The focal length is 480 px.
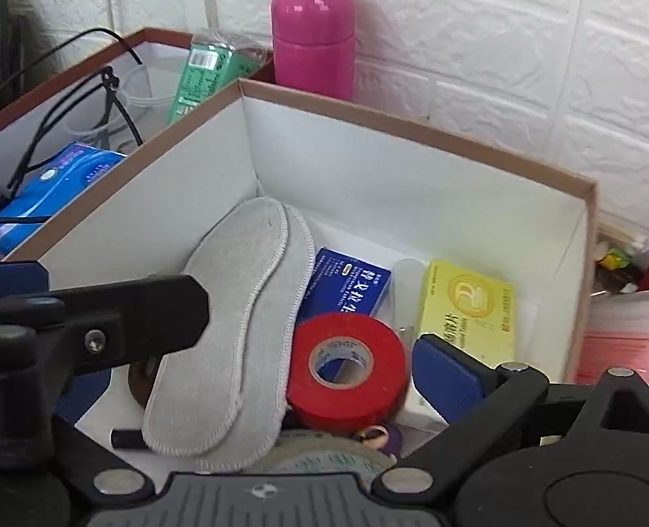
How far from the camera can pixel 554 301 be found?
0.912 ft

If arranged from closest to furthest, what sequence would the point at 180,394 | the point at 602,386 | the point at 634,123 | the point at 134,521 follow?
the point at 134,521, the point at 602,386, the point at 180,394, the point at 634,123

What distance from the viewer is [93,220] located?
267mm

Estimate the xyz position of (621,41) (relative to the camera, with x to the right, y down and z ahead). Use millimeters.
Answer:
(207, -142, 263)

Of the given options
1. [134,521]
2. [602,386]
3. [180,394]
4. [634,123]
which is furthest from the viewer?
[634,123]

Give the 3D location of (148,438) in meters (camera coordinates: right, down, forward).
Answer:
(-0.095, 0.100, 0.250)

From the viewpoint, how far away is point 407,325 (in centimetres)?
32.8

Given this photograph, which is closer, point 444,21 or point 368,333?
point 368,333

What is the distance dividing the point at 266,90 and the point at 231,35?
93mm

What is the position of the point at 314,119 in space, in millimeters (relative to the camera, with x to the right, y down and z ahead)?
(-6, -101, 334)

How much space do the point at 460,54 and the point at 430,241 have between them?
14.3 centimetres

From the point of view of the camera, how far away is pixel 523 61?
314 millimetres

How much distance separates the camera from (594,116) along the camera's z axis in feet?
1.018

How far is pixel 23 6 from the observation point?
22.30 inches

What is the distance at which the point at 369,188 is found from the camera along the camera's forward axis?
0.349m

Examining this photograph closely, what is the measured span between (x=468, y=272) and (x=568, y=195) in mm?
90

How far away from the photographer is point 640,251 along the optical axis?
311mm

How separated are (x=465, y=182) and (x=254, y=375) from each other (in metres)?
0.176

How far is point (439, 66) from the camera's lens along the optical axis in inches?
13.92

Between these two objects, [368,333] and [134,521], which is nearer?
[134,521]

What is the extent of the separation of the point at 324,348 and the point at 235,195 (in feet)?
0.553

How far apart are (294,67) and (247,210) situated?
0.119 m
